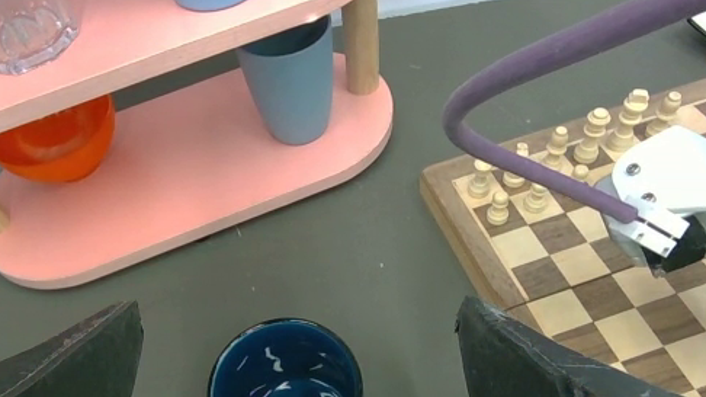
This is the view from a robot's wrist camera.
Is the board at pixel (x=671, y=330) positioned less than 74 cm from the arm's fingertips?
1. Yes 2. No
1.

